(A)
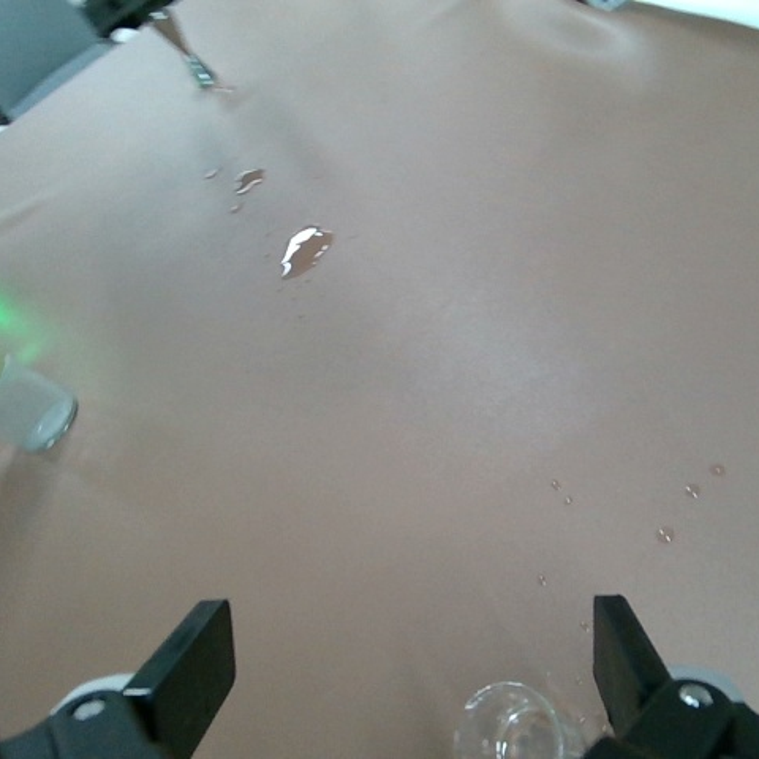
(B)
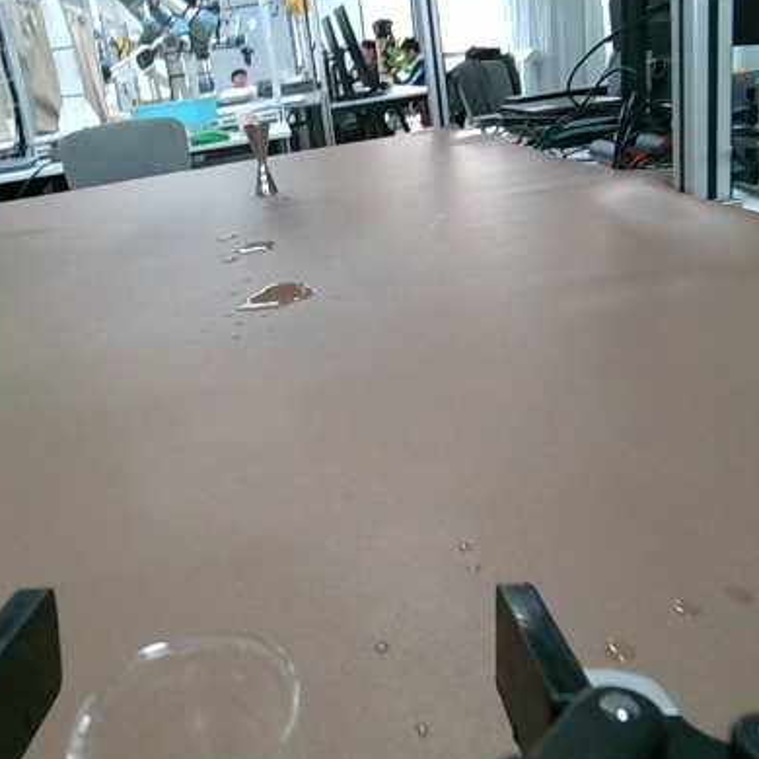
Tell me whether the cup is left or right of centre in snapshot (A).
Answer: right
